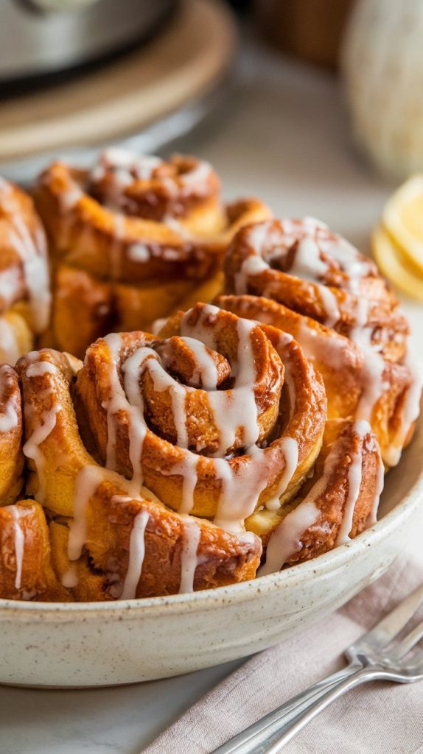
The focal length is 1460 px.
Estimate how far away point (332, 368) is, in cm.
54.4
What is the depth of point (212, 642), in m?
0.49
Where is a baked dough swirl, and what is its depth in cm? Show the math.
Pixel: (327, 317)
Edge pixels: (255, 224), (413, 424)
Span in the image = √((413 - 255)² + (424 - 224)²) = 255 px
Real span ≈ 9.8 cm
Depth = focal length × real span / span in the image = 1460 × 9.8 / 255 = 56.1 cm
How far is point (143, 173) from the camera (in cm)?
68.6
